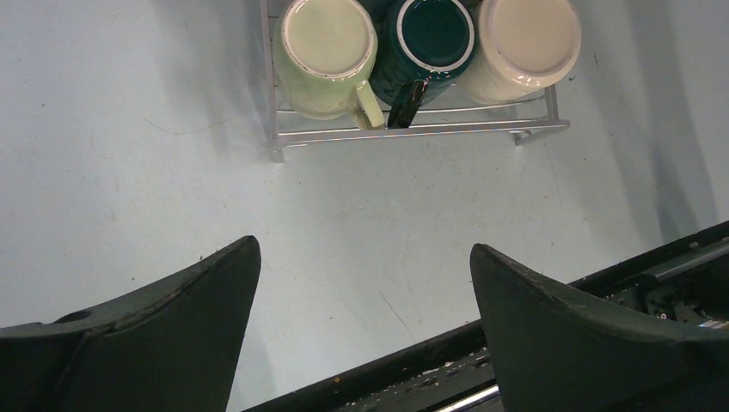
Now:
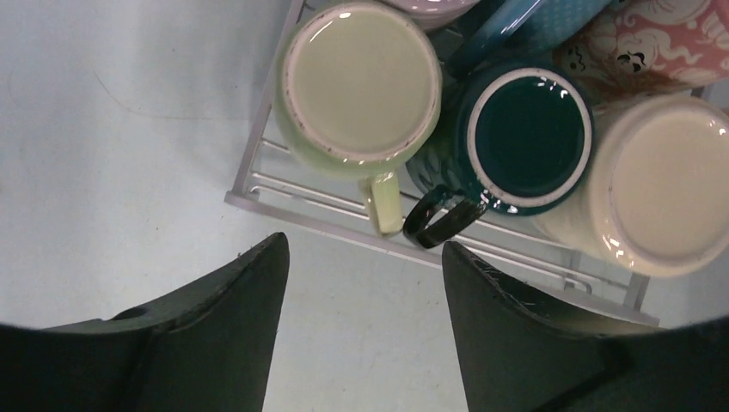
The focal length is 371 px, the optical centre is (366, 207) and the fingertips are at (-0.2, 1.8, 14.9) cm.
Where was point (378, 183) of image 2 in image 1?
[359, 89]
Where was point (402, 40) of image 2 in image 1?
[339, 2]
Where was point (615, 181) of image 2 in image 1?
[497, 42]
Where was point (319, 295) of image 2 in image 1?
[351, 210]
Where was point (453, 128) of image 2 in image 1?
[390, 42]
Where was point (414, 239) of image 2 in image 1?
[396, 126]
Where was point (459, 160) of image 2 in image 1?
[401, 58]
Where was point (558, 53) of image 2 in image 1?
out of view
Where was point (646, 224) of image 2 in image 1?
[531, 57]
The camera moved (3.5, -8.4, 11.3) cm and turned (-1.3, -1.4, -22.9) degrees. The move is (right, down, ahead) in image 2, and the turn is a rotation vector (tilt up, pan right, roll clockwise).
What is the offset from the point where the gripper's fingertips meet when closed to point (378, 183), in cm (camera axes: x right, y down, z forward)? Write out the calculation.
In image 1: (359, 89)
Lens distortion: small
With the camera's turn undone = (359, 89) rotated by (1.3, 1.4, 22.9) degrees = (416, 88)
Disparity in y = 88 - 183 = -95 px
Pixels from centre = 88 - 207 = -119 px
Depth = (focal length × move down - pixels from centre × move ahead) / disparity = (371 × (-8.4) - (-119) × 11.3) / (-95) = (-3116.4 - (-1344.7)) / (-95) = -1771.7 / (-95) = 18.6 cm
Right of the camera = (x - centre x) × depth / focal length = (378 - 366) × 18.6 / 371 = 0.6 cm
Down from the camera = (y - centre y) × depth / focal length = (183 - 207) × 18.6 / 371 = -1.2 cm
From the fingertips = (right, down, depth) - fingertips = (0.6, -1.2, 18.6) - (-0.2, 1.8, 14.9) = (0.8, -3.0, 3.7) cm
Is that point where the fingertips would close? no
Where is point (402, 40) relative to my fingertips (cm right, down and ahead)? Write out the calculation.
In image 1: (339, 2)
Lens distortion: too large to triangulate
Depth by eye ≈ 17.1 cm
Right of the camera = (x - centre x) × depth / focal length = (402 - 366) × 17.1 / 371 = 1.7 cm
Down from the camera = (y - centre y) × depth / focal length = (40 - 207) × 17.1 / 371 = -7.7 cm
From the fingertips = (right, down, depth) - fingertips = (1.7, -7.7, 17.1) - (-0.2, 1.8, 14.9) = (1.9, -9.5, 2.2) cm
Is that point where the fingertips would close? no
